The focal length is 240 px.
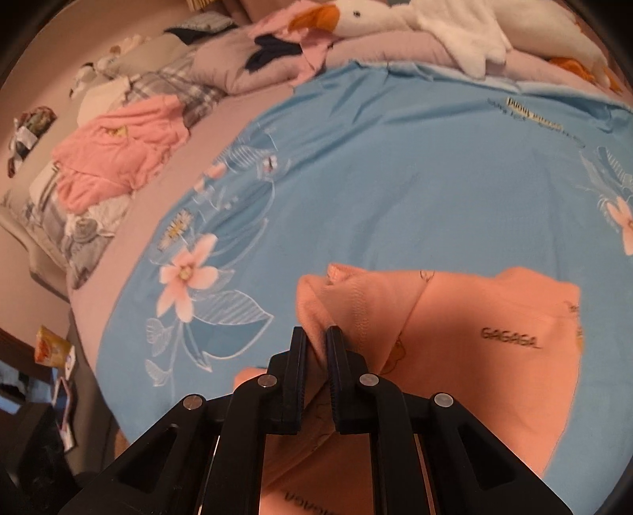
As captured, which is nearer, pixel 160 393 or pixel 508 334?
pixel 508 334

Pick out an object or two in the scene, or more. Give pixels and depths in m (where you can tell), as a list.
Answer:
- garment [475, 337]: 0.097 m
- white goose plush [415, 23]

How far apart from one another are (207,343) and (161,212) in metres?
0.289

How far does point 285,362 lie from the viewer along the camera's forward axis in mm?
90

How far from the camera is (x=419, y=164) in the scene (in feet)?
0.677

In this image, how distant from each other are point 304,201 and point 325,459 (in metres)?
0.213

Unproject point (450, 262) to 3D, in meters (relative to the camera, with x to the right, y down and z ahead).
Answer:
(0.095, -0.007, 0.153)

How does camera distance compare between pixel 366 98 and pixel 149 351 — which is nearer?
pixel 149 351

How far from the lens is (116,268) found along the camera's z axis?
1.094 ft

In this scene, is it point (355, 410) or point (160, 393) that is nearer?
point (355, 410)

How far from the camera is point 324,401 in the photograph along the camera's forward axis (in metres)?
0.093

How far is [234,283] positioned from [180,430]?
0.554 feet

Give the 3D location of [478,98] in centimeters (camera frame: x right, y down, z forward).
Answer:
(22.2, -23.6, 21.3)

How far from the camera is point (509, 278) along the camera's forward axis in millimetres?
111

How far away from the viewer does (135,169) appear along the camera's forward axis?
0.479m

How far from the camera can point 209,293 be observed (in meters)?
0.216

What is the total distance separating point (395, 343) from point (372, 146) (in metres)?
0.216

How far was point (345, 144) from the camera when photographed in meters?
0.253
